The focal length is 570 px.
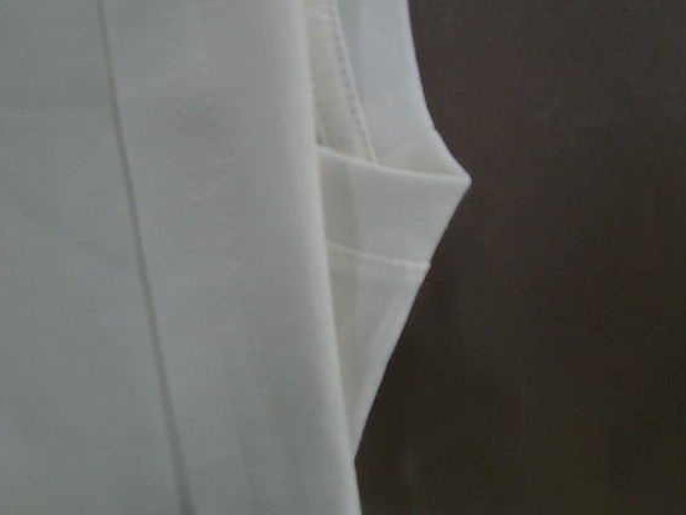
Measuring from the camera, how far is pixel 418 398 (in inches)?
5.71

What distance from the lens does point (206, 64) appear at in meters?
0.120

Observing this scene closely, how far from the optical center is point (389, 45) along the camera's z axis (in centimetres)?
13.0

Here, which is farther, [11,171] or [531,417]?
[531,417]

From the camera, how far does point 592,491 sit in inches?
6.35

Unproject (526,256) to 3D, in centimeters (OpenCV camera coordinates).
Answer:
(4.7, 0.0, 14.8)

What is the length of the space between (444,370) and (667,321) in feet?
0.224

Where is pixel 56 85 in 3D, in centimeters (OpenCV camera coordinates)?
(-5.9, -3.5, 11.7)

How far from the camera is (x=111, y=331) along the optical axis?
0.126 m

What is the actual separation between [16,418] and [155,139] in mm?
67

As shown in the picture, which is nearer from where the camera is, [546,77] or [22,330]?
[22,330]

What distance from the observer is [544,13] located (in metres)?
0.142

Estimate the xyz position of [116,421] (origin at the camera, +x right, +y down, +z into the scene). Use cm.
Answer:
(-5.0, 3.6, 12.8)

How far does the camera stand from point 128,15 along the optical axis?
11.7cm

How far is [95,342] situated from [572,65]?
0.132 meters

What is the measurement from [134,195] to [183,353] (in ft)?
0.119

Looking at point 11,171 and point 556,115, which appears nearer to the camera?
point 11,171

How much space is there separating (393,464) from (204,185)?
3.25 inches

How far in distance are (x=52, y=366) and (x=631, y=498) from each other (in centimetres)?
15.7

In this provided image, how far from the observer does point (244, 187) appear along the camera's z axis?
12.5 cm

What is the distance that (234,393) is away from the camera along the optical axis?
13.0 cm
